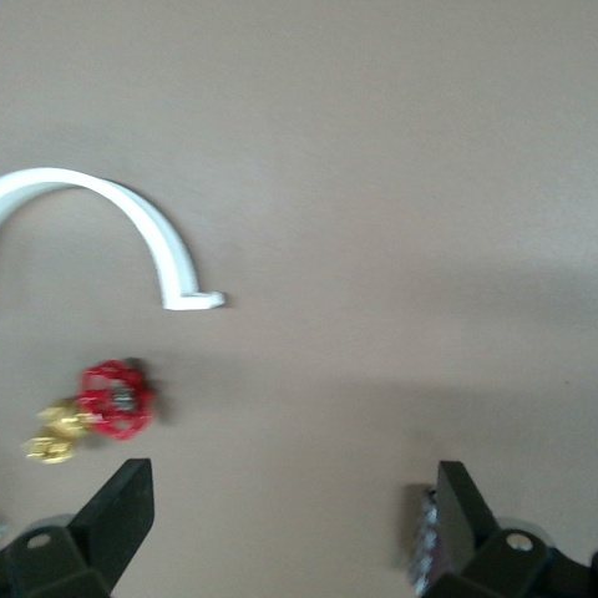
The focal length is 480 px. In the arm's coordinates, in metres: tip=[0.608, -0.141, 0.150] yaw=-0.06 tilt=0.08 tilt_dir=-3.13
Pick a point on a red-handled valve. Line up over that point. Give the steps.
Red-handled valve: pixel (99, 409)
Spot straight below the gripper: (327, 376)
Error right in the picture ≈ -0.132 m
Error up in the picture ≈ -0.009 m
Picture right, in the arm's axes = (cos(yaw), sin(yaw)) = (cos(-0.06), sin(-0.06)) = (0.998, -0.060)
Picture up, in the arm's axes = (-sin(yaw), cos(yaw)) = (0.060, 0.998)
Move = error right × picture right + error up × picture up = -0.132 × (0.998, -0.060) + (-0.009) × (0.060, 0.998) = (-0.132, -0.001) m
New position = tip + move = (0.608, -0.141) + (-0.132, -0.001) = (0.476, -0.142) m
Distance to move = √((-0.132)² + (-0.001)²) = 0.132 m
Lined up already (within 0.02 m)? 0.132 ≥ 0.02, so no
